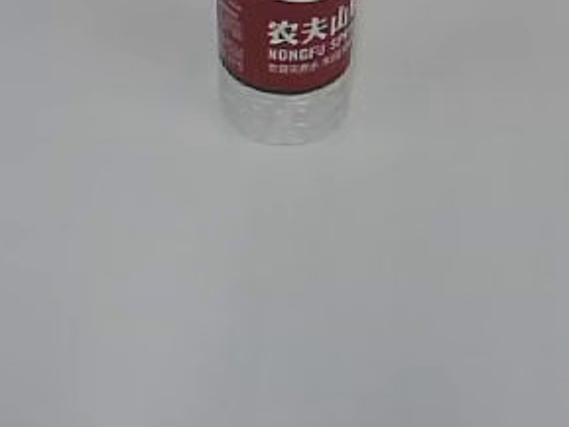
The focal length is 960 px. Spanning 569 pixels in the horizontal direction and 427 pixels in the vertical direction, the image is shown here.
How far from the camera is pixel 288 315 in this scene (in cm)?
40.0

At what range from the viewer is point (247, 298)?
0.406 metres

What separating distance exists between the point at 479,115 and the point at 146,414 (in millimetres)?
226

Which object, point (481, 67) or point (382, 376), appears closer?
point (382, 376)

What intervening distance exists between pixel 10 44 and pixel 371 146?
19.4 centimetres

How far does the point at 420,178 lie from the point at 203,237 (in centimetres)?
10.6

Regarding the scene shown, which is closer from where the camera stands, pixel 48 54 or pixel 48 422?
pixel 48 422

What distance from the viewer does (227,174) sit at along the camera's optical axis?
45.2 cm

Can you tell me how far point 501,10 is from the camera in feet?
1.753

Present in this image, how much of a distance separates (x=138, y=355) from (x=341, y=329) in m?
0.083

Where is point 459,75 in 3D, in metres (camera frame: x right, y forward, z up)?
(0.090, 0.499, 0.071)

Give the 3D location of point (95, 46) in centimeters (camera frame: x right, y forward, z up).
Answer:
(-9.7, 50.6, 8.6)

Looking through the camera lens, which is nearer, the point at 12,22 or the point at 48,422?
the point at 48,422

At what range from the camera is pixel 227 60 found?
1.445 ft

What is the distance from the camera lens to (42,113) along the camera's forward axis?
1.554 ft

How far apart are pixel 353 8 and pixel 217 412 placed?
7.23 inches

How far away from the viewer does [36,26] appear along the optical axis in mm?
515

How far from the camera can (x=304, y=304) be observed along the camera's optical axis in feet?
1.325

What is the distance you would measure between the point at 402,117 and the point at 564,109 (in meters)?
0.082

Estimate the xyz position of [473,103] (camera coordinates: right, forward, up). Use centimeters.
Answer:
(9.5, 48.6, 5.5)

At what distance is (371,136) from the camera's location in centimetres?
46.9
